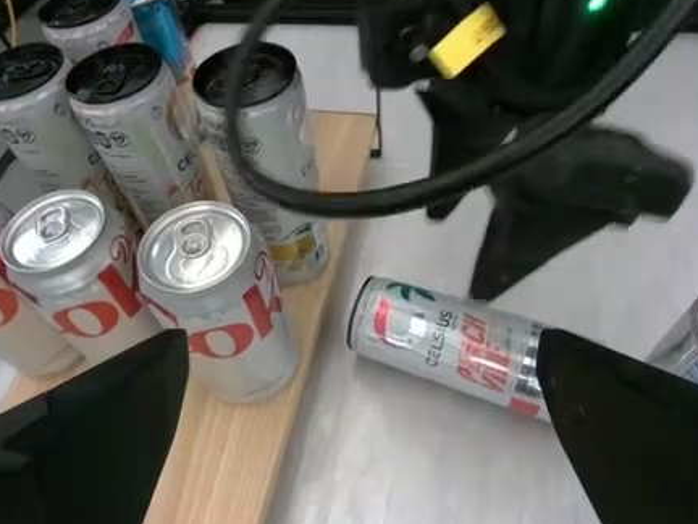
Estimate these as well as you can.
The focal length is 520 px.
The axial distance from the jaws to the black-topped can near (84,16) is 26.1cm.
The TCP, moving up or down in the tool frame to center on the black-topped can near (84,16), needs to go 8.7cm up.
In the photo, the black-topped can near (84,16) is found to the left of the gripper.
